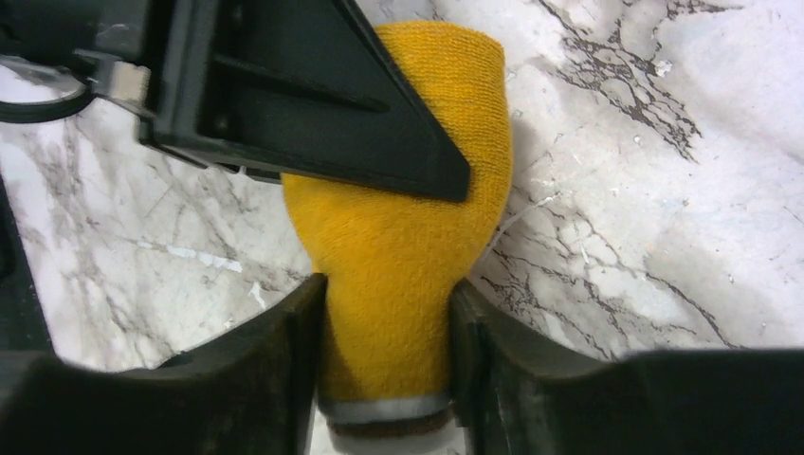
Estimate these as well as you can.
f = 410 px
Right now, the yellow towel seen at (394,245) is 3.2 cm from the gripper tips.
